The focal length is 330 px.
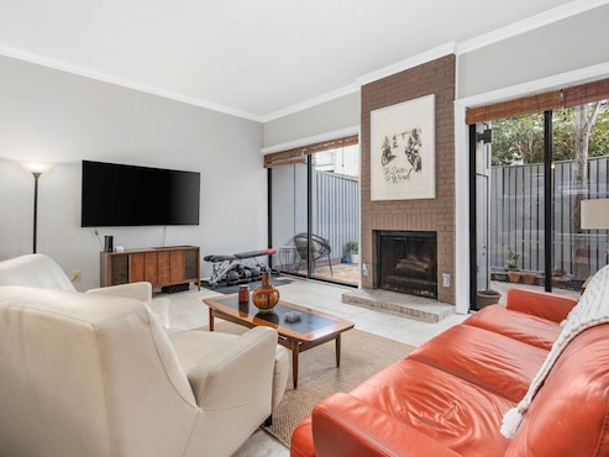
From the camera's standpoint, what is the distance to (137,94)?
4.78 metres

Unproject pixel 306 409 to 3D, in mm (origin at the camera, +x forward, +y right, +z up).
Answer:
(1903, 27, -1023)

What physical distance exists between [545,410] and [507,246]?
3.66m

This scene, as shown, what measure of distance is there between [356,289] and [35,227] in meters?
3.88

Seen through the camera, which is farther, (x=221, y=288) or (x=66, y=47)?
(x=221, y=288)

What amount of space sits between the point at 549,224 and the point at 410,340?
177 cm

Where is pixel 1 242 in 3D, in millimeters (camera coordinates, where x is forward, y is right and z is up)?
(3985, -3277, -147)

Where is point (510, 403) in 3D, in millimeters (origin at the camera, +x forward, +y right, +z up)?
(1205, 795, -670)

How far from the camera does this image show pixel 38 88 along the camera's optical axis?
413 centimetres

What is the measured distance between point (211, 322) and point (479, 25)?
147 inches

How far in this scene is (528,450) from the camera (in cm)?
56

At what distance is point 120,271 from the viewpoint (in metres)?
4.40

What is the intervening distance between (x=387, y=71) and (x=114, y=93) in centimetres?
359

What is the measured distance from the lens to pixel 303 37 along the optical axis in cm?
336

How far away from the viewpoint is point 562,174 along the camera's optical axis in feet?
9.58

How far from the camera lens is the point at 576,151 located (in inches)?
112

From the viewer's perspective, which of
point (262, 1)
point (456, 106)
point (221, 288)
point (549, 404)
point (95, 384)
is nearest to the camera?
point (549, 404)

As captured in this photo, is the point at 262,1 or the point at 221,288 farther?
the point at 221,288

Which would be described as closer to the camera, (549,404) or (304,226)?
(549,404)

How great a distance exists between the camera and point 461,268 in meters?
3.49

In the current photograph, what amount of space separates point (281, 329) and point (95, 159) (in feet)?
12.3

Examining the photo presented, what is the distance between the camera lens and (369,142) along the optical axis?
4297mm

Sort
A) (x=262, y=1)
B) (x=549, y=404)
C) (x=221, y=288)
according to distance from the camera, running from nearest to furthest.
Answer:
(x=549, y=404) → (x=262, y=1) → (x=221, y=288)
